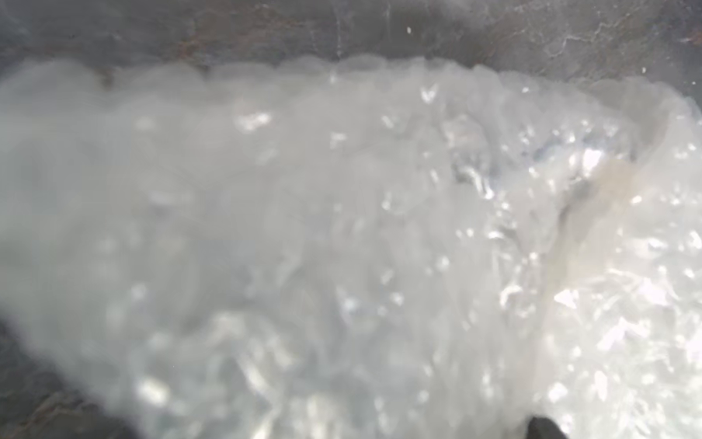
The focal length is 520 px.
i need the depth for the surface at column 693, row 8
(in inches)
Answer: 9.9 in
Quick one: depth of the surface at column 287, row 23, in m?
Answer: 0.135 m
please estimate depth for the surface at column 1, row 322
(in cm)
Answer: 10.6 cm
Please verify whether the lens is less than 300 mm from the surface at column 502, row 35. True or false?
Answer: true
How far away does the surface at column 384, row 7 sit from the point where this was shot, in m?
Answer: 0.151 m
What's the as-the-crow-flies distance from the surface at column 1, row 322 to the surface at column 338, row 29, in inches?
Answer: 3.8 in
